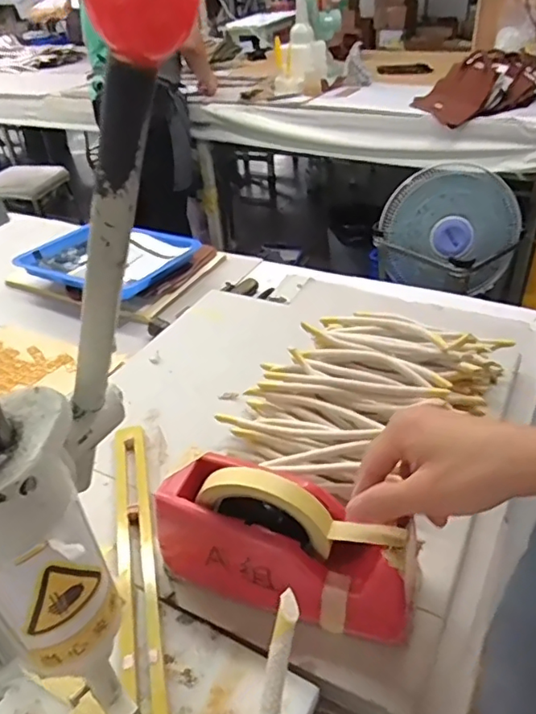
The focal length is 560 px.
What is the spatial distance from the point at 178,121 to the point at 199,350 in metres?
1.369

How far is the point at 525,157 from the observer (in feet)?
5.359

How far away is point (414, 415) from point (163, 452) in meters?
0.304

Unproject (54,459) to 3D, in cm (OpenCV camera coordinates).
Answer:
(-8.9, 4.3, 23.1)

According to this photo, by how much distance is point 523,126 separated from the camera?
1608 millimetres

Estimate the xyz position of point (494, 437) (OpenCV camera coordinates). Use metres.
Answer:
(0.140, 0.050, 0.343)

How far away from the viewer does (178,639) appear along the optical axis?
1.397 ft

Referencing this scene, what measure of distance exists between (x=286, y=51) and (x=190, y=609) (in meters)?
1.969

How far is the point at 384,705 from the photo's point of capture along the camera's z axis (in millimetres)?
379

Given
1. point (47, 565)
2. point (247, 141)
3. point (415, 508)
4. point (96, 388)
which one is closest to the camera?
point (47, 565)

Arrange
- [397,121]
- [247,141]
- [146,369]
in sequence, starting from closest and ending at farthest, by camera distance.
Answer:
[146,369] < [397,121] < [247,141]

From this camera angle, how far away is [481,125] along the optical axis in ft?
5.435

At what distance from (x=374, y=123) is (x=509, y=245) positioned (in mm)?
574

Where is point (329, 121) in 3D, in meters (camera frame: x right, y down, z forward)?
(0.206, -0.791, 1.860)

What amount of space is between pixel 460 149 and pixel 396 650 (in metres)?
1.596

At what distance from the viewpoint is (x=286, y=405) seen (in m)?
0.580

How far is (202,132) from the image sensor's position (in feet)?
6.618

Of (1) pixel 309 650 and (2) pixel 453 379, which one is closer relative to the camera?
(1) pixel 309 650

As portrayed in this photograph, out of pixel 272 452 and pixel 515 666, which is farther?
pixel 515 666

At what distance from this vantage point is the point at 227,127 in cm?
198.4

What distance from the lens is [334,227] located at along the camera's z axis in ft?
6.864

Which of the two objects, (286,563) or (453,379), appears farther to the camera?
(453,379)

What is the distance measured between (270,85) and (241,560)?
199.8 centimetres
